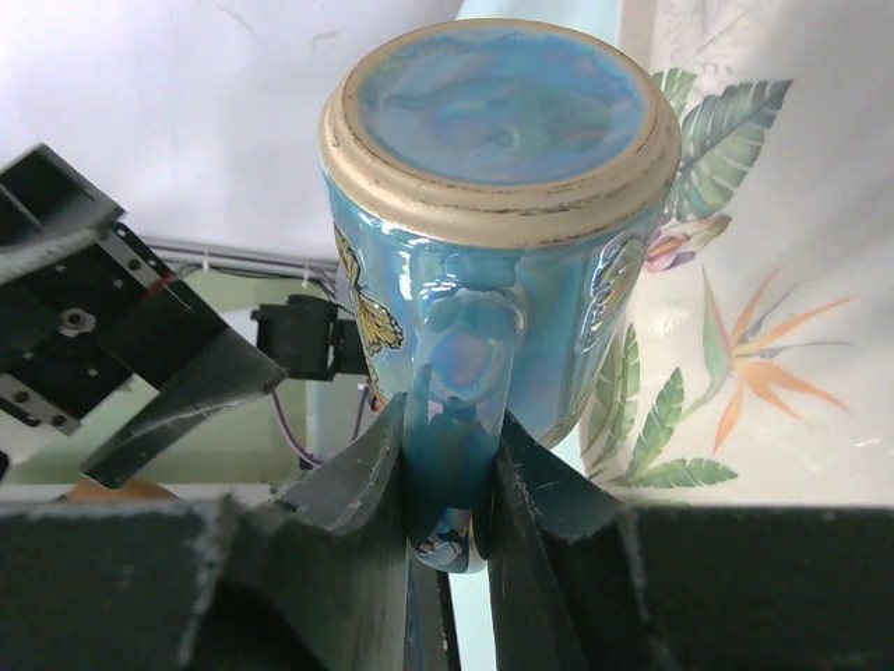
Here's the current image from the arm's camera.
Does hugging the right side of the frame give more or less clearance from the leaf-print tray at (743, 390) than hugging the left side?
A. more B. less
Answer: B
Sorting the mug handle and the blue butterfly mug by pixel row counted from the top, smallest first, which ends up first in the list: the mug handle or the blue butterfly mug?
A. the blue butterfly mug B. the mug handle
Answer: A
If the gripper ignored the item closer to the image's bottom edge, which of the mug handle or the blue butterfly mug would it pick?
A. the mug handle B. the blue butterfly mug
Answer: B
